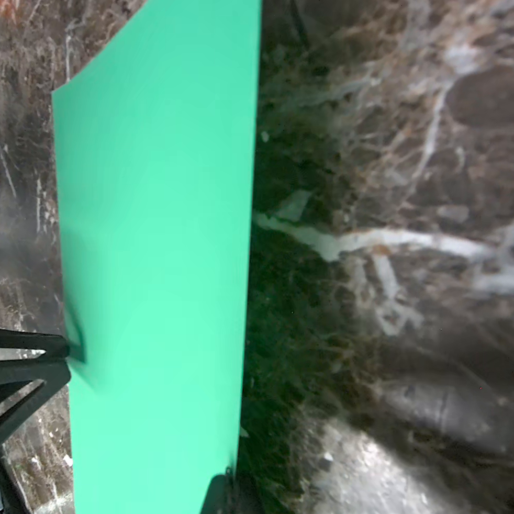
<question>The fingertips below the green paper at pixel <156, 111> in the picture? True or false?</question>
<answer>True</answer>
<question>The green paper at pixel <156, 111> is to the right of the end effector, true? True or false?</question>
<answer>False</answer>
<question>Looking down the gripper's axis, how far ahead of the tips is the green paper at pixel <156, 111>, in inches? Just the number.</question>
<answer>3.8</answer>
